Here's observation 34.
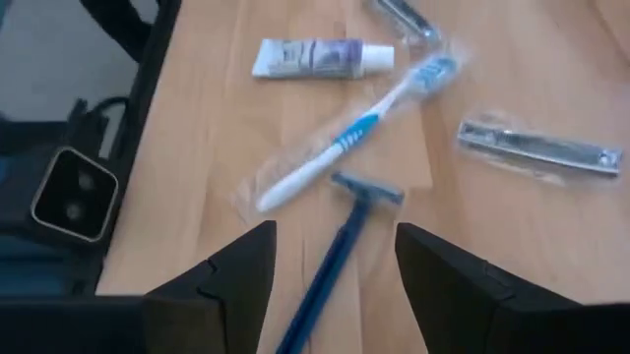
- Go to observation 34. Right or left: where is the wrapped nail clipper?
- right
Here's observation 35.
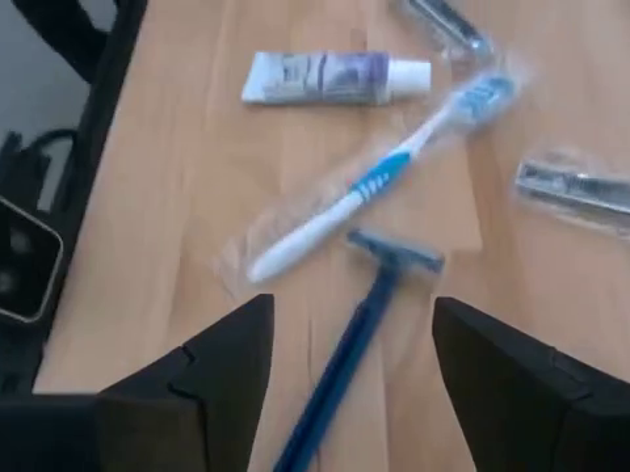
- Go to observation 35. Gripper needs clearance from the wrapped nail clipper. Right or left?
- left
